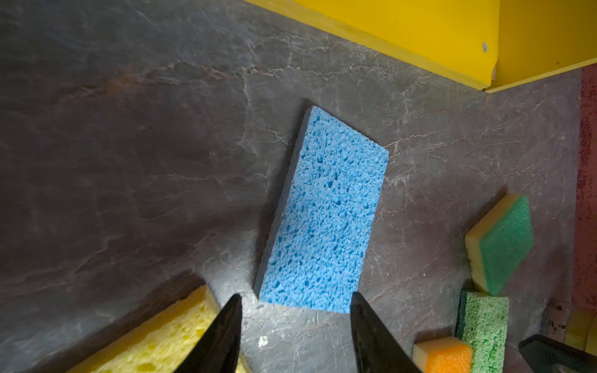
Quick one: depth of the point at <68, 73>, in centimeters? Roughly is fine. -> Approximately 10 centimeters.
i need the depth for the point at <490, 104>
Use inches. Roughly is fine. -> Approximately 10 inches.
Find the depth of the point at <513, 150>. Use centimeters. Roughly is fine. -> Approximately 29 centimeters.
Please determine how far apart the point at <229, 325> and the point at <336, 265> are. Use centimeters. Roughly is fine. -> Approximately 9 centimeters.
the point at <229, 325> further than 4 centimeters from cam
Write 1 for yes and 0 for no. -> 1
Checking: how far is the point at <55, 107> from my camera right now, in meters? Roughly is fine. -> Approximately 0.09 meters.
